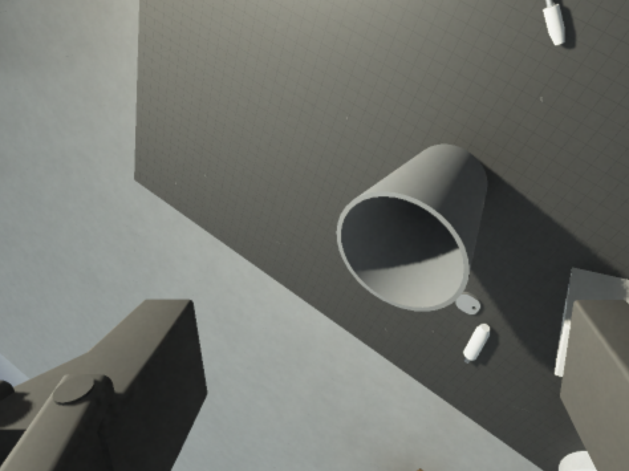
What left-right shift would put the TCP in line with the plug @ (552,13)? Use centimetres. Probably 9.8 centimeters to the right.
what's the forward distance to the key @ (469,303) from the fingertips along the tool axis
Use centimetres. Approximately 26.2 centimeters.
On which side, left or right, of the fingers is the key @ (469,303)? Should be right.
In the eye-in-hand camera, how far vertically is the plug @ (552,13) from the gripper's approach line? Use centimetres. 6.5 centimeters up in the wrist view.
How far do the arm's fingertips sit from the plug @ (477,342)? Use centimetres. About 33.6 centimeters.
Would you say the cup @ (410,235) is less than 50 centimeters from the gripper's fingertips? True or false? True.
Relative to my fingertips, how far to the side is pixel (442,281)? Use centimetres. I'd say 4.1 centimeters to the right.
